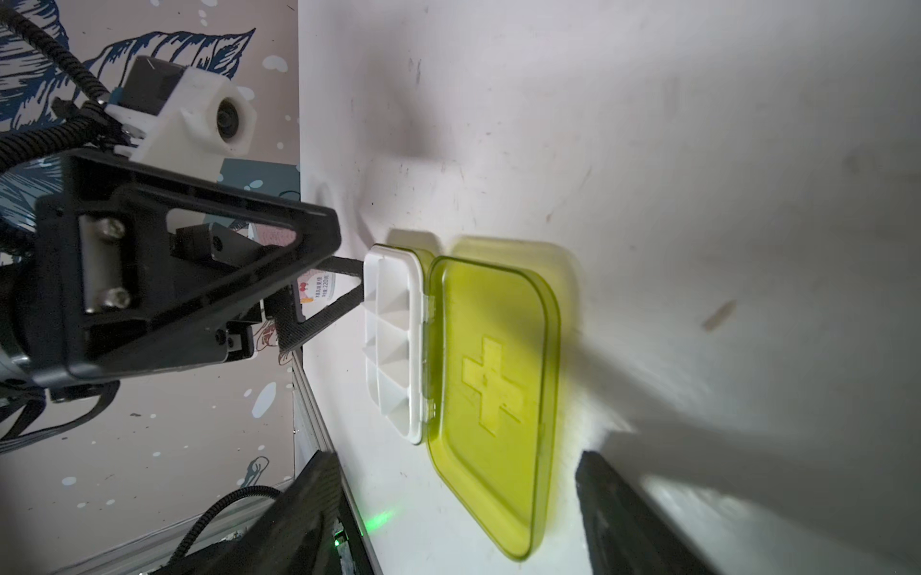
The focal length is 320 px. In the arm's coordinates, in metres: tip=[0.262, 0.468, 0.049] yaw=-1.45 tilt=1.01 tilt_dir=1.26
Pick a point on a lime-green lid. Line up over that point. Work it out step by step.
Lime-green lid: at (493, 388)
Spot straight below the gripper: (535, 434)
Error right in the picture ≈ -0.021 m
Error up in the picture ≈ 0.009 m
Picture right, in the arm's axes = (cos(yaw), sin(yaw)) = (cos(-1.45), sin(-1.45)) = (0.121, -0.993)
Picture up, in the arm's axes = (-sin(yaw), cos(yaw)) = (0.993, 0.121)
Move = error right × picture right + error up × picture up = -0.021 × (0.121, -0.993) + 0.009 × (0.993, 0.121) = (0.006, 0.022) m
New position = tip + move = (0.262, 0.468) + (0.006, 0.022) = (0.268, 0.490) m
Length of the move = √(0.006² + 0.022²) = 0.023 m
Lined up to begin with (within 0.02 m)? 0.023 ≥ 0.02, so no
